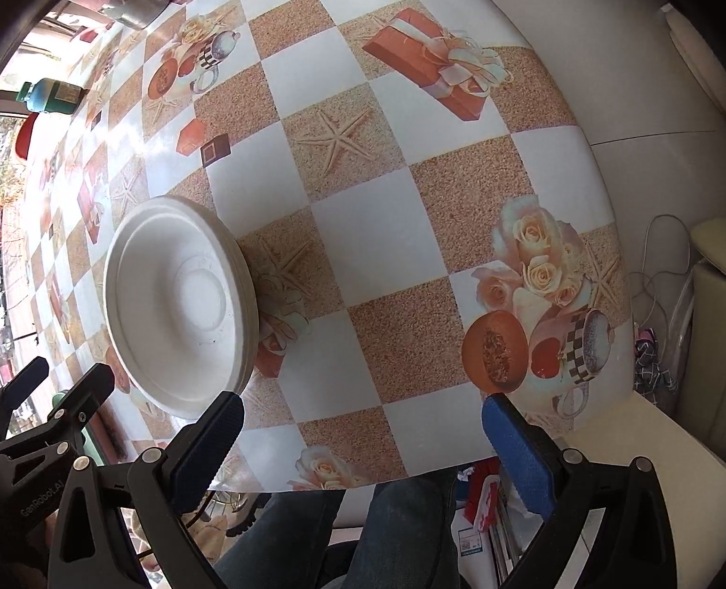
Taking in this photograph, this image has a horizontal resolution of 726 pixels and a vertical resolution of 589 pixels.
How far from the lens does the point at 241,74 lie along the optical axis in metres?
0.153

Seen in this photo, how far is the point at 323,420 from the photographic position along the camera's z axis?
0.175m

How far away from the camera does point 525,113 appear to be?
122 millimetres

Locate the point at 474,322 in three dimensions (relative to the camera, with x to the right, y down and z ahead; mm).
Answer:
(61, 15, 150)

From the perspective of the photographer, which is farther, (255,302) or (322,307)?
(322,307)

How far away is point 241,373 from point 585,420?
0.213 m

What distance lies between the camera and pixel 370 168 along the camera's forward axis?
15.0 centimetres

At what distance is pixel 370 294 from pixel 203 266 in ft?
0.356

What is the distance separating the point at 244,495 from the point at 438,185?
0.994 meters

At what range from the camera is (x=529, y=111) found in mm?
122

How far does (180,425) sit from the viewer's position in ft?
0.654

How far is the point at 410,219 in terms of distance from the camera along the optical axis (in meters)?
0.151

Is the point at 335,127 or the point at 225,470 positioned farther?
the point at 225,470

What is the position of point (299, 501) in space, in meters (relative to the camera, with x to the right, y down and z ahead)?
(-0.104, 0.331, 0.373)

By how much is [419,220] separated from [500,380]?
103mm

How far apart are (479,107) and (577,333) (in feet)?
0.458

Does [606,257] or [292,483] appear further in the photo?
[292,483]

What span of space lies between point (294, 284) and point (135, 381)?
0.417ft

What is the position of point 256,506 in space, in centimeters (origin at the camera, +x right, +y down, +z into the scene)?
(-34.8, 68.2, 71.1)

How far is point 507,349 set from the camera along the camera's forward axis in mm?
147

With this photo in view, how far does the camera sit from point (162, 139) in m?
0.168
